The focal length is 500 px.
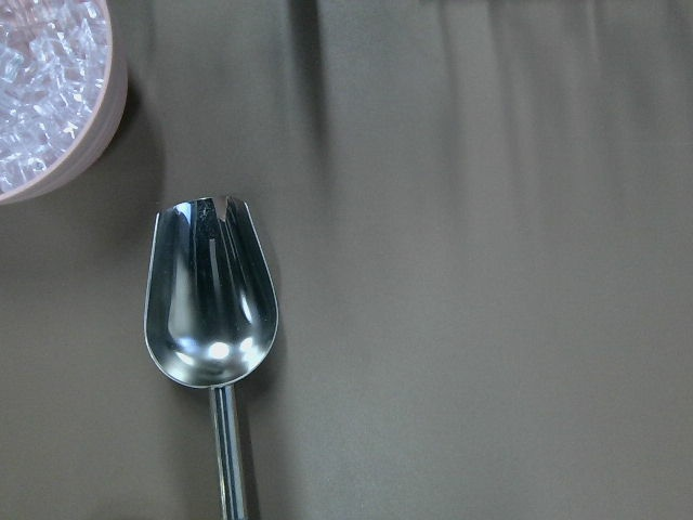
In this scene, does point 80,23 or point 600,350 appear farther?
point 600,350

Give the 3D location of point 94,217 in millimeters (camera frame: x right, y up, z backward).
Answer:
(-205, 33, -405)

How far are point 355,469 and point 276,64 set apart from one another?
0.336m

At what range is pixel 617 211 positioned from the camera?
0.413m

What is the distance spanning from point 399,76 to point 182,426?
33.4cm

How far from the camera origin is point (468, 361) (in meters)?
0.408

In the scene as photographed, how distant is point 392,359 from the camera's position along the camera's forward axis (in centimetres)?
40.7

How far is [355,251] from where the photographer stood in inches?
16.09

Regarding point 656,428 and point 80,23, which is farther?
point 656,428

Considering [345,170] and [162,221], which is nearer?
[162,221]

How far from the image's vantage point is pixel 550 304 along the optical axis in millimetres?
410

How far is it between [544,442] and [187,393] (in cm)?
29.1

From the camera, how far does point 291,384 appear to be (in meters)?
0.405

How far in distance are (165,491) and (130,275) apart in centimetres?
17.5

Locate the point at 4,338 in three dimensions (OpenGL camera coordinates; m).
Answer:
(-0.275, -0.064, -0.400)

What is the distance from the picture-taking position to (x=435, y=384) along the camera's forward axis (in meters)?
0.407

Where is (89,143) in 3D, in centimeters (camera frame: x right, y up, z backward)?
(-16.9, 7.5, -32.7)

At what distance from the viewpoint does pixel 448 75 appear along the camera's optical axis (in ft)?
1.359

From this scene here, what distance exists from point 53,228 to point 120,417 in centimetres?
16.2

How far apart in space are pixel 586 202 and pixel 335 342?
23.7cm

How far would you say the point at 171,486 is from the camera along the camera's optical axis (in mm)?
399
